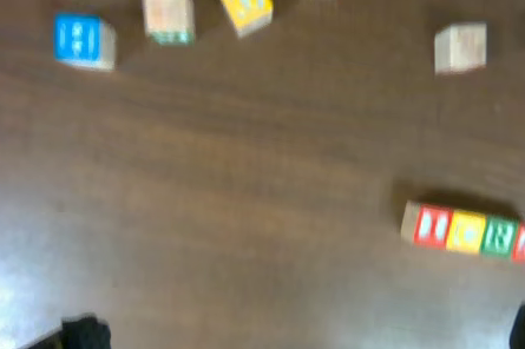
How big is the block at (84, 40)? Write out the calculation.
Physical size ≈ 3.6 cm
Endpoints: (83, 67), (86, 15)
Apparent size = √((86 − 83)² + (67 − 15)²) = 52 px
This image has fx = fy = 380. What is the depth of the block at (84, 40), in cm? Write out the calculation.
Distance = focal length × physical size ÷ apparent size = 380 × 3.6 ÷ 52 = 26.3 cm
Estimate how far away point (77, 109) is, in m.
0.307
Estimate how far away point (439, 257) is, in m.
0.355
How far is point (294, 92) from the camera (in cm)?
32.2
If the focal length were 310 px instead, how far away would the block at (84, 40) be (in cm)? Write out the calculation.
Distance = focal length × physical size ÷ apparent size = 310 × 3.6 ÷ 52 = 21.5 cm
